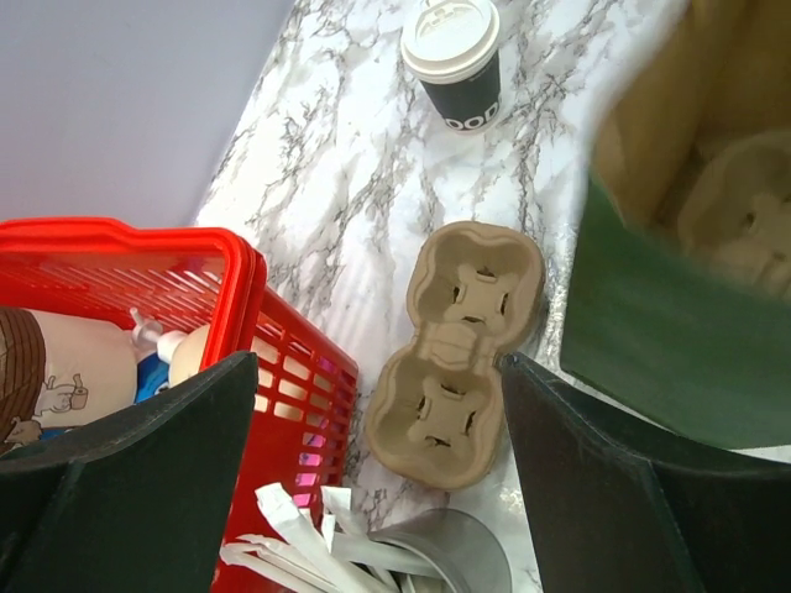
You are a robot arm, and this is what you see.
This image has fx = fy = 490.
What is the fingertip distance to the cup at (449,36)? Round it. Around 36 cm.
